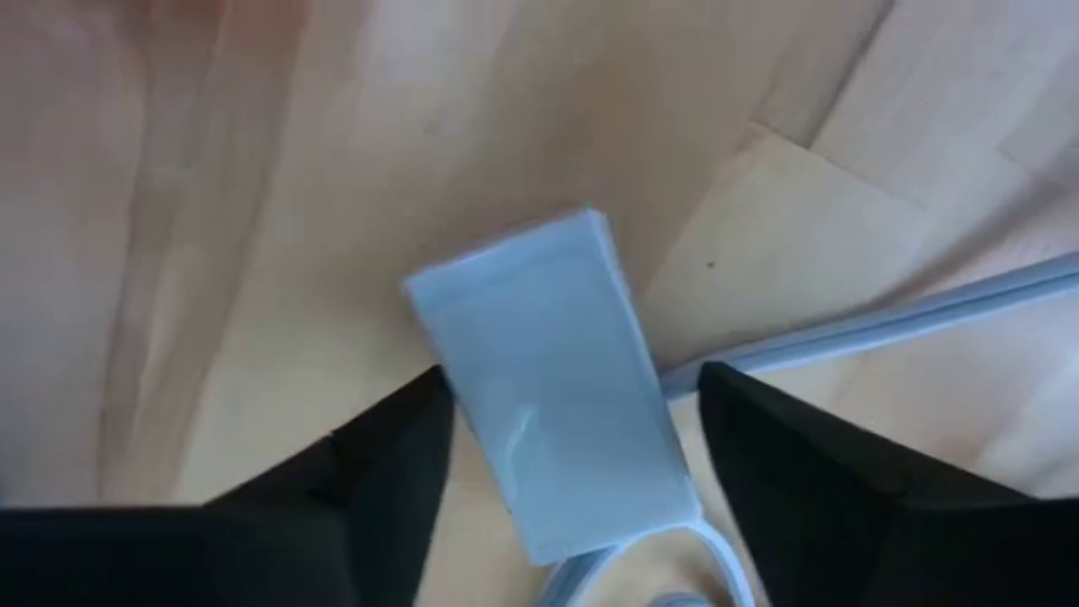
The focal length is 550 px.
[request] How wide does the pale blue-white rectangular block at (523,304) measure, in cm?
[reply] 3.2 cm
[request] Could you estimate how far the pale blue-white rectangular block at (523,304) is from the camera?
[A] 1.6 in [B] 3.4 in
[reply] B
